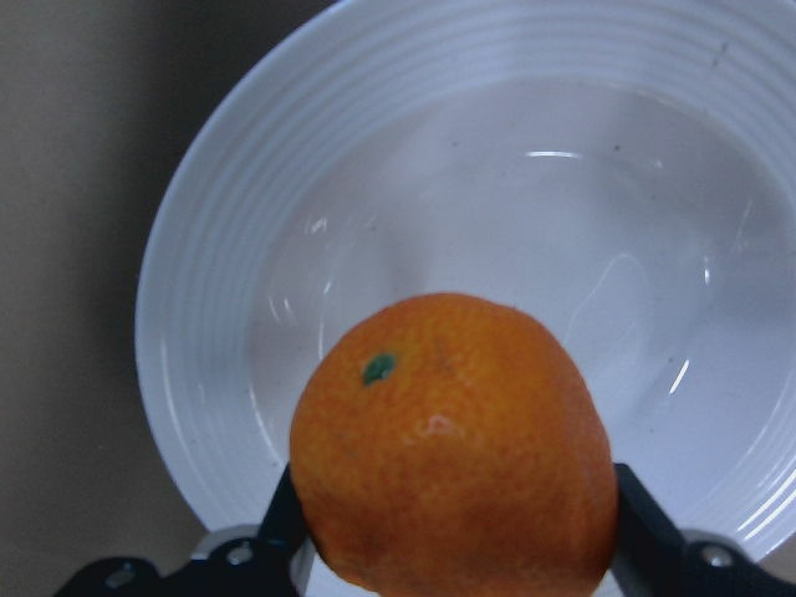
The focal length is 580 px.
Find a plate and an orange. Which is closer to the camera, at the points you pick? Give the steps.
Plate: at (573, 162), depth ≈ 15.7 cm
Orange: at (452, 469), depth ≈ 11.5 cm
Comparison: 11.5 < 15.7
Answer: orange
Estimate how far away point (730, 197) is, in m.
0.16
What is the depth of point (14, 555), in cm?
22.9
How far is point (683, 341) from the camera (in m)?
0.19
